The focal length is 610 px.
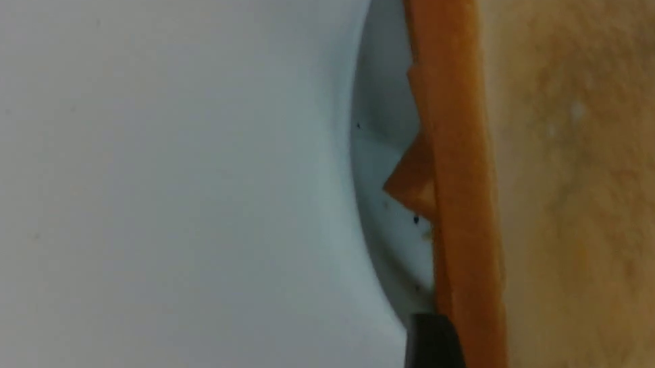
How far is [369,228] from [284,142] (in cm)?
4.0

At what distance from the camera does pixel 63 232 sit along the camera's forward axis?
14.2 cm

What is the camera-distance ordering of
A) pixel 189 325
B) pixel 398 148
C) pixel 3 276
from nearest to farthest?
pixel 3 276 → pixel 189 325 → pixel 398 148

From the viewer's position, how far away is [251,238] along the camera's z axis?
16.7 centimetres

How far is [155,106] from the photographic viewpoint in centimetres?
15.0

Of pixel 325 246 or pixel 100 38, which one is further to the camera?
pixel 325 246

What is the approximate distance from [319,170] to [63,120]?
6.9 cm

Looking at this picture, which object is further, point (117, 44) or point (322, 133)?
point (322, 133)

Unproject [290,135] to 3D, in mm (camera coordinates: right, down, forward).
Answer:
(-10, -14, 170)

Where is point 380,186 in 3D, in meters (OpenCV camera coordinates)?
(0.016, 0.001, 0.186)

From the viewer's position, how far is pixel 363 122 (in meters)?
0.180

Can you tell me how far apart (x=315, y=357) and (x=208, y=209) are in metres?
0.059

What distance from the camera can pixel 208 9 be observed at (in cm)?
15.4

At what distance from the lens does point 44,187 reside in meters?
0.139

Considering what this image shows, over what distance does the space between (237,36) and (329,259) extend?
0.227 ft

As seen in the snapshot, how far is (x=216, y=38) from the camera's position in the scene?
156mm

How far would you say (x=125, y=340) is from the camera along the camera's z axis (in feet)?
0.502

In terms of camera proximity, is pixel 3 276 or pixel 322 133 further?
pixel 322 133

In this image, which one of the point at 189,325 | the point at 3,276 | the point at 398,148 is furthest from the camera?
the point at 398,148

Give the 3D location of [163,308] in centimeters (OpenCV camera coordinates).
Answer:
(-4.2, 3.2, 15.7)

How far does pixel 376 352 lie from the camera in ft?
0.642

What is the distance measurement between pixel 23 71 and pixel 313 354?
10.9cm
